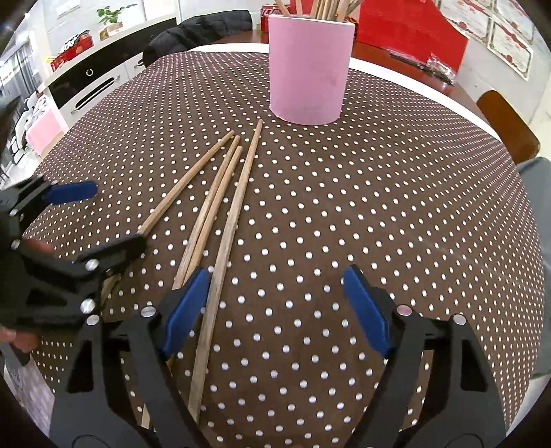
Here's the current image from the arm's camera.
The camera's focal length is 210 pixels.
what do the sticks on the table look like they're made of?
wood or bamboo
Which is the closer of the two, the spot at (324, 205) or the spot at (313, 337)?
spot at (313, 337)
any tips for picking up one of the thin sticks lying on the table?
grip it gently around the middle
depth from camera for the pink cup at (310, 69)
(Unit: mm) Digits only.
150
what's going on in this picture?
black grippers with blue tips are over a brown polka-dot tablecloth with several thin sticks lying on it and a pink cup holding more sticks behind them.
What's the camera depth reading for the point at (344, 206)? (Unit: mm) Digits only.
148
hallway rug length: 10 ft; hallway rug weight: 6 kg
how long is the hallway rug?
the hallway rug is 10 ft long.
